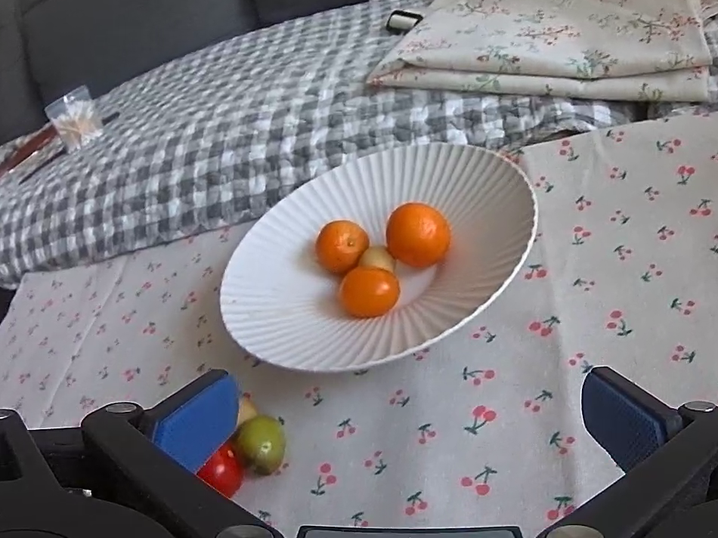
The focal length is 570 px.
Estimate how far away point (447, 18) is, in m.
0.592
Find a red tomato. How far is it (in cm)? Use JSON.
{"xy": [223, 475], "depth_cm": 27.5}
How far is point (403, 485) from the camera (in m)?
0.261
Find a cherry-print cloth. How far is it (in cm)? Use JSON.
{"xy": [702, 257], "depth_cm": 30.6}
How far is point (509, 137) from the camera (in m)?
0.441
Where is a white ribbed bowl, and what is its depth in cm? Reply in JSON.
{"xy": [282, 311], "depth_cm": 36.2}
